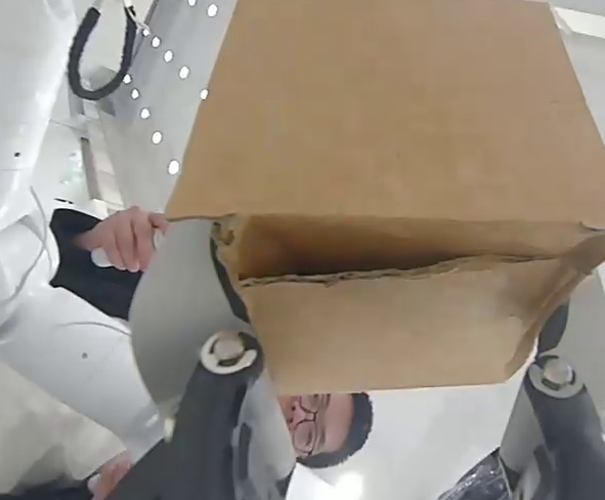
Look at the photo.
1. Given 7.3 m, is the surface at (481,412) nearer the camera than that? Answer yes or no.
yes
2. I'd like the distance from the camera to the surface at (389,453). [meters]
6.13 m
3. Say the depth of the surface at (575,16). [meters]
5.95 m
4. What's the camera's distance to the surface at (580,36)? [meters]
6.13 m
